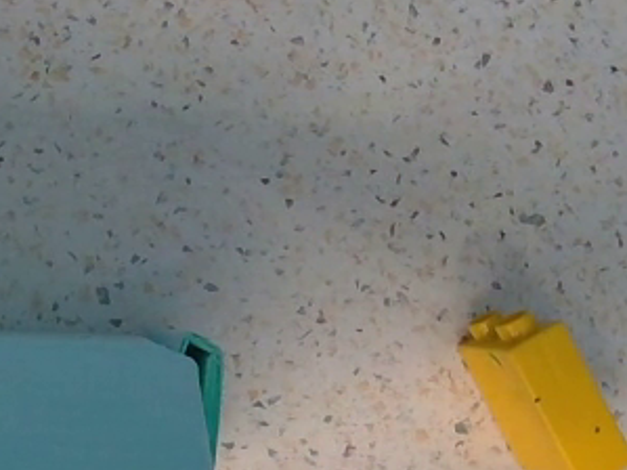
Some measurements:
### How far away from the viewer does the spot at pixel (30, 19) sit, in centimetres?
21.2 cm.

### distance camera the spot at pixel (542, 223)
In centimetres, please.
24.0 cm.

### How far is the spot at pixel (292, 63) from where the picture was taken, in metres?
0.228 m.

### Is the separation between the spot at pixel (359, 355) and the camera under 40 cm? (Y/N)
Y.

